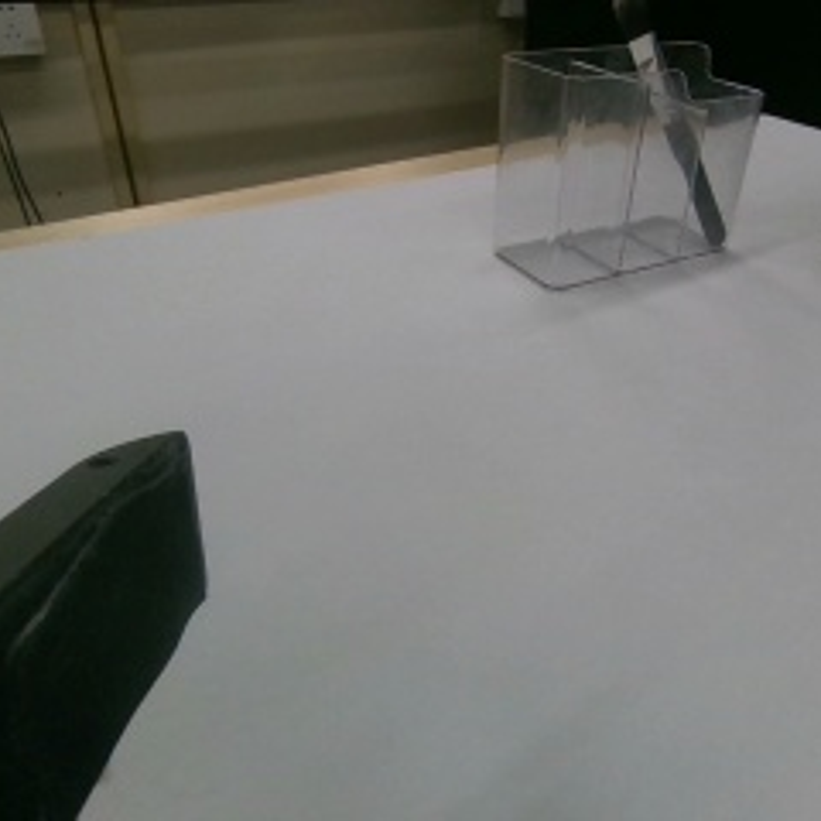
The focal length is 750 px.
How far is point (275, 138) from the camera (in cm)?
154.3
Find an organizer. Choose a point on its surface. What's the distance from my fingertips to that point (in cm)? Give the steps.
Where the fingertips would meet: pixel (536, 460), depth ~ 11.4 cm
Organizer: pixel (624, 145), depth ~ 34.3 cm
Forward = object depth - fingertip depth = 34.3 - 11.4 = 22.9 cm
Right of the fingertips ~ 6.0 cm
Down from the fingertips ~ -13.1 cm
Total distance = sqrt(forward**2 + right**2 + down**2) = sqrt(22.9**2 + 6.0**2 + (-13.1)**2) = 27.1 cm
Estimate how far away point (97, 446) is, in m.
0.257
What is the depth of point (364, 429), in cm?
27.1
